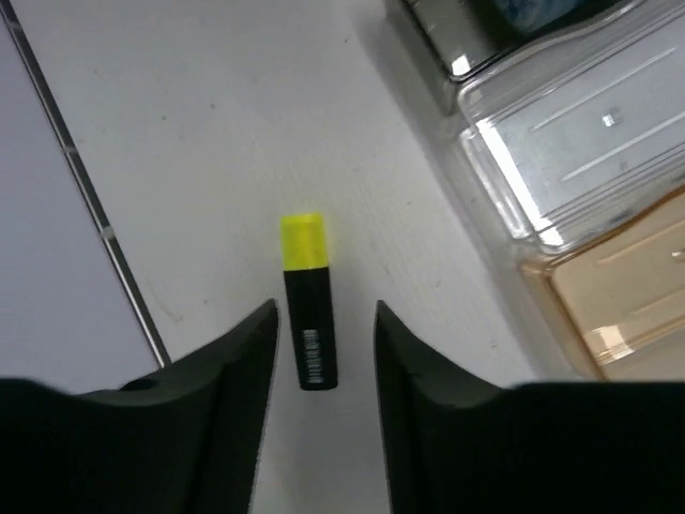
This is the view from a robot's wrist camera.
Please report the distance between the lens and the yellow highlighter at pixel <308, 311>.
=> 0.248 metres
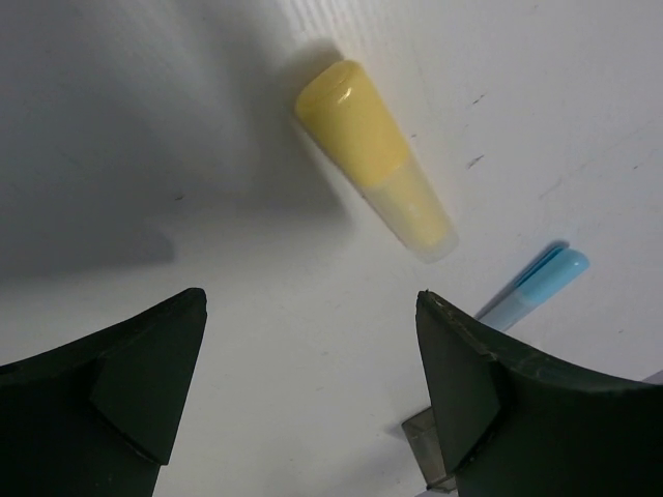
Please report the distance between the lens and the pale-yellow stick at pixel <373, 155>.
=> 0.137 metres
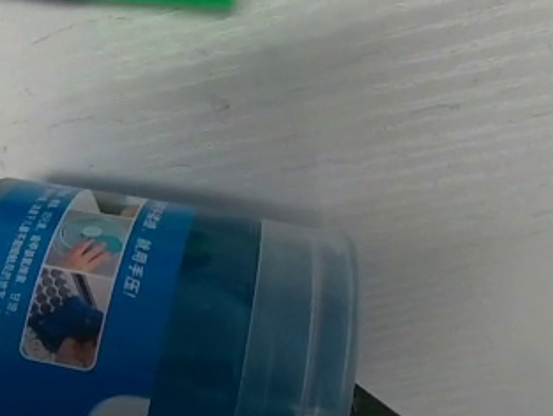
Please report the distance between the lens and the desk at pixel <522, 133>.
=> 0.155 metres
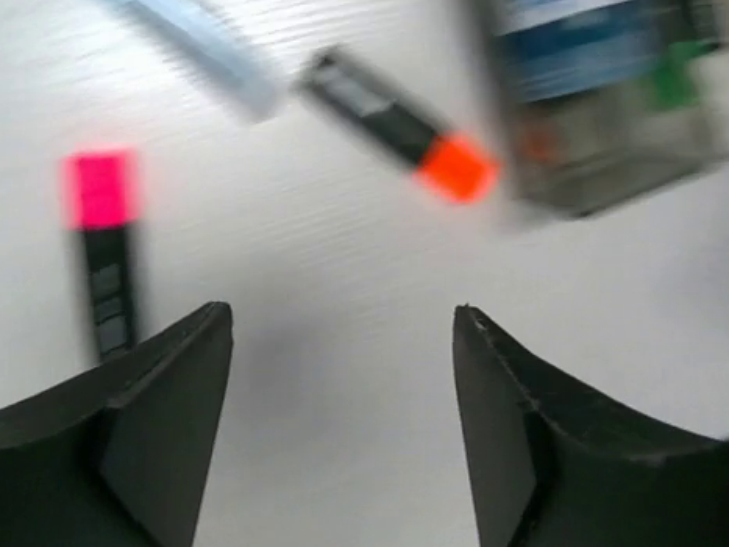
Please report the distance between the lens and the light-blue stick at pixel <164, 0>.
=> 0.264 metres
